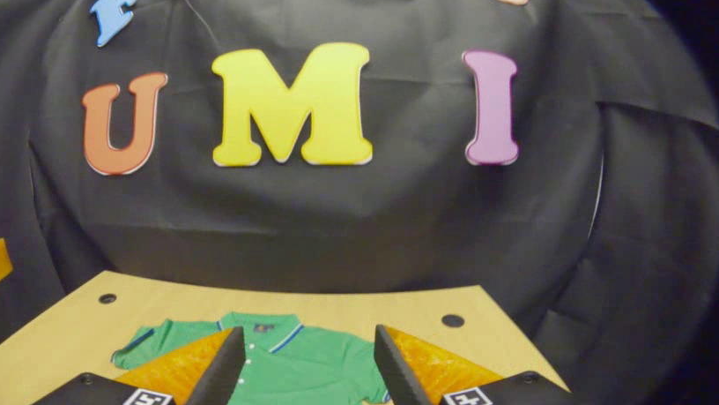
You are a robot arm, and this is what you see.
From the viewpoint of this photo, the surface at 159,287 is fifty-seven centimetres away.
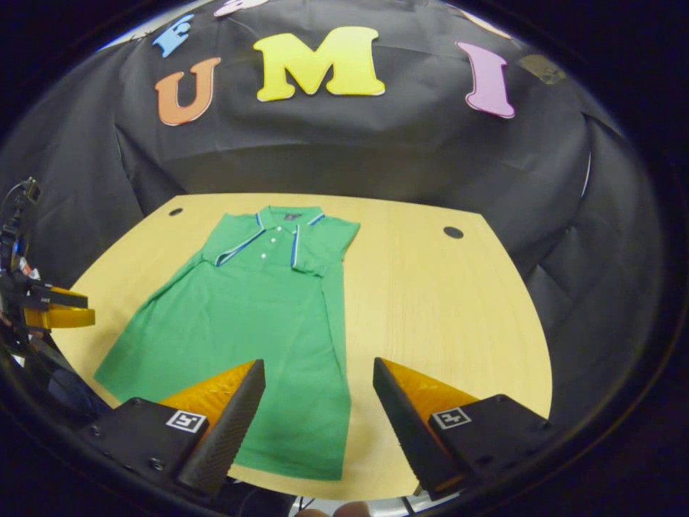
From the viewpoint of this photo, the shirt located at 256,323 is thirty centimetres away.
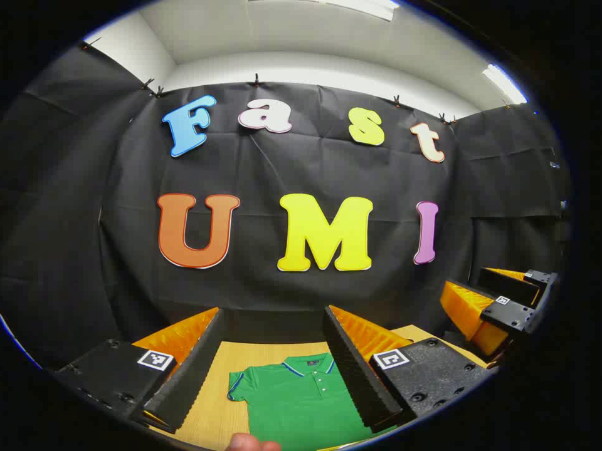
From the viewpoint of this photo, the surface at 419,124 is seventy-five centimetres away.
